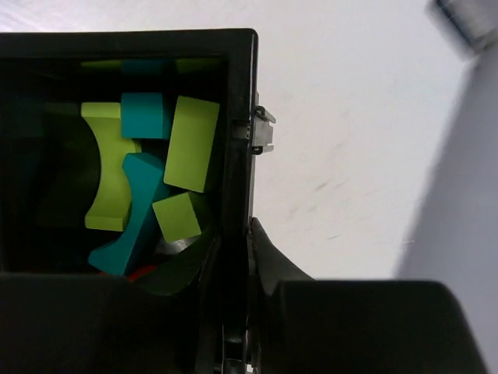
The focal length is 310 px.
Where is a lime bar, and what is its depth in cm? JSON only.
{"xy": [196, 116], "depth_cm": 14.8}
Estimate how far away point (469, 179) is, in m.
0.418
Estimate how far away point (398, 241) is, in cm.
40.8
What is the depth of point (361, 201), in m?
0.357
